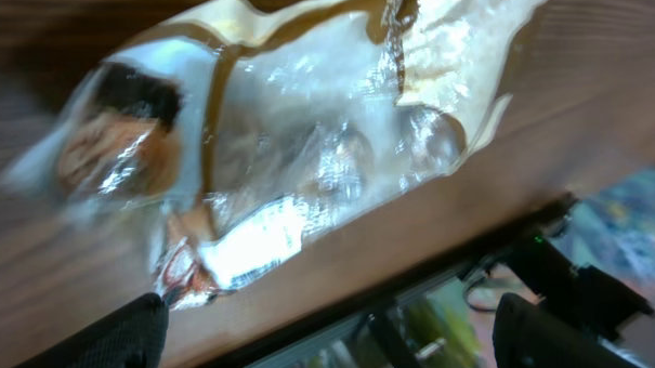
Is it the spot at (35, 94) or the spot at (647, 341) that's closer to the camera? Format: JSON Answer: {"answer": "spot at (35, 94)"}
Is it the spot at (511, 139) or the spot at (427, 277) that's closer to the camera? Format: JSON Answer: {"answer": "spot at (511, 139)"}
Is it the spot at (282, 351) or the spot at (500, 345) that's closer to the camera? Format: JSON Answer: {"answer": "spot at (500, 345)"}
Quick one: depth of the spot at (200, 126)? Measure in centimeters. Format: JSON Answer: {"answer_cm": 10.0}
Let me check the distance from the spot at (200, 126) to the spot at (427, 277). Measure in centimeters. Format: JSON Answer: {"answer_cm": 35.1}
